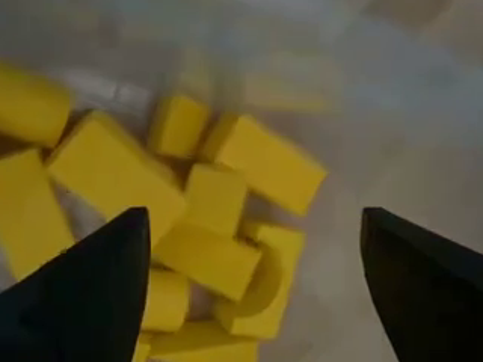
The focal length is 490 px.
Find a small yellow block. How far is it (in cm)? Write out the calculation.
Position in the image: (249, 319)
Opposite edges: (242, 335), (274, 225)
Size in the image = sqrt((274 - 242)**2 + (335 - 225)**2) = 115 px
Actual size ~ 6.2 cm
Distance from the camera = focal length * actual size / size in the image = 490 * 6.2 / 115 = 26.4 cm
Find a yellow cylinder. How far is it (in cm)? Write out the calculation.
Position in the image: (169, 290)
Opposite edges: (162, 331), (171, 271)
Size in the image = sqrt((171 - 162)**2 + (331 - 271)**2) = 61 px
Actual size ~ 3.2 cm
Distance from the camera = focal length * actual size / size in the image = 490 * 3.2 / 61 = 25.7 cm
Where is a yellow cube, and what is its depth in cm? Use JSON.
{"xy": [24, 213], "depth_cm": 22.0}
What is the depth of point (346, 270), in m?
0.315
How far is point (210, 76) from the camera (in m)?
0.270
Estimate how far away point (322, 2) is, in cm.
29.2
